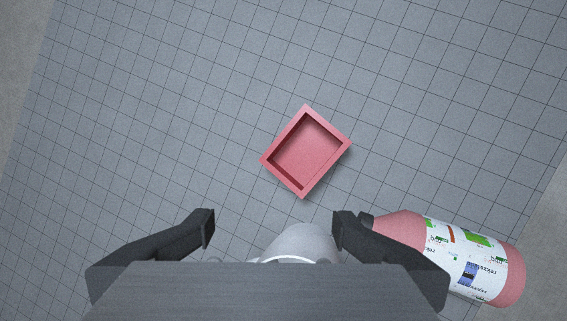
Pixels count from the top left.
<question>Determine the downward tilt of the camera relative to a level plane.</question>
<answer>~79 degrees.</answer>
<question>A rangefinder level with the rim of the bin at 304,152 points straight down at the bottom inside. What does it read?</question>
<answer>~0.032 meters.</answer>
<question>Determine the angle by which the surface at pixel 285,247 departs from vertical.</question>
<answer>~1 degree.</answer>
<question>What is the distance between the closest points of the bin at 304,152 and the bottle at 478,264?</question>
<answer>~0.057 meters.</answer>
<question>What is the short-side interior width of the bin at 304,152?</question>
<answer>~0.054 meters.</answer>
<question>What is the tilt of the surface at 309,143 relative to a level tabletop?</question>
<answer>~0 degrees.</answer>
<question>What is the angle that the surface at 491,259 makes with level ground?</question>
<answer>~31 degrees.</answer>
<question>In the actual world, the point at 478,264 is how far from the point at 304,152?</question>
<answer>~0.201 meters.</answer>
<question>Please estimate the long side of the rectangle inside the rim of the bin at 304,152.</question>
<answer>~0.071 meters.</answer>
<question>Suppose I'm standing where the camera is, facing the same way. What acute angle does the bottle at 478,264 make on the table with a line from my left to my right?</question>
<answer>~17 degrees.</answer>
